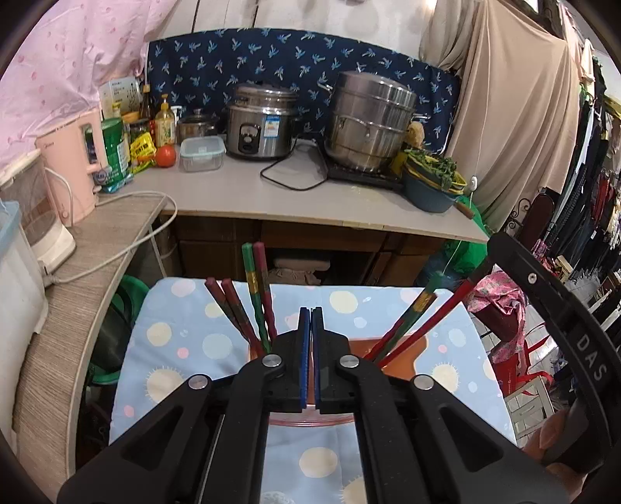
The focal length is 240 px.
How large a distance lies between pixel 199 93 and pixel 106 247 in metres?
0.839

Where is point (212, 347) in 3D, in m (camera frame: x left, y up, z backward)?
(0.154, -0.149, -0.326)

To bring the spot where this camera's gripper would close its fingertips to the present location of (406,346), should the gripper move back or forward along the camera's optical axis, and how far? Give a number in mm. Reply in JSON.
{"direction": "forward", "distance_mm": 67}

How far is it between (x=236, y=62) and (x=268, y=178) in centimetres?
59.8

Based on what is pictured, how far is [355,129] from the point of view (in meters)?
0.649

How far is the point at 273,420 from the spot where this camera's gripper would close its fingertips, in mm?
223

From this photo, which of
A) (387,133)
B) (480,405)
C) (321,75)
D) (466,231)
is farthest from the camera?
(321,75)

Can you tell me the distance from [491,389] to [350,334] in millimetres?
325

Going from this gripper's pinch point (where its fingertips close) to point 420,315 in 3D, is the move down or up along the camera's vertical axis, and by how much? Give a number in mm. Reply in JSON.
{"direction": "down", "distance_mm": 22}

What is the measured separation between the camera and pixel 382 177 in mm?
762

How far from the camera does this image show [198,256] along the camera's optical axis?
0.762 m

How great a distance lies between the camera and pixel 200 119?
30.31 inches

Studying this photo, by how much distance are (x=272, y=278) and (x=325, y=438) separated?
2.937ft

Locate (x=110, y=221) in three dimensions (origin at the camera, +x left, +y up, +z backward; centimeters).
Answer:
(44.9, 6.8, -38.9)

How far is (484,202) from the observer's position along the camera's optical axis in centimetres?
111.0

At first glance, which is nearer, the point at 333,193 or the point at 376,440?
the point at 376,440

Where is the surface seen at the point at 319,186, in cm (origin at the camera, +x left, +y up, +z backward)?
(-2.4, 19.7, -70.8)

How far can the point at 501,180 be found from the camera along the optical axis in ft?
3.141

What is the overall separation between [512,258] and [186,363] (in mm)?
395

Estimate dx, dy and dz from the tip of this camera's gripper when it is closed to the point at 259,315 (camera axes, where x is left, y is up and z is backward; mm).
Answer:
(43, -19, -60)

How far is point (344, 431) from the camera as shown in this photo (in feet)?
0.851

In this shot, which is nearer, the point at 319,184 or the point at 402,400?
the point at 402,400

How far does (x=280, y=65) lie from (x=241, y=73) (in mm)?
165

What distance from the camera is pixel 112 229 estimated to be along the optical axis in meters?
0.375

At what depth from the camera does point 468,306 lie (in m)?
0.884

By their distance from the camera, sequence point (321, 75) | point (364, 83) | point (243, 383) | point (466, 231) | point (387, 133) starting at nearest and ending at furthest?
point (243, 383) → point (364, 83) → point (387, 133) → point (466, 231) → point (321, 75)

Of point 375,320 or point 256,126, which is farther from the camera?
point 256,126
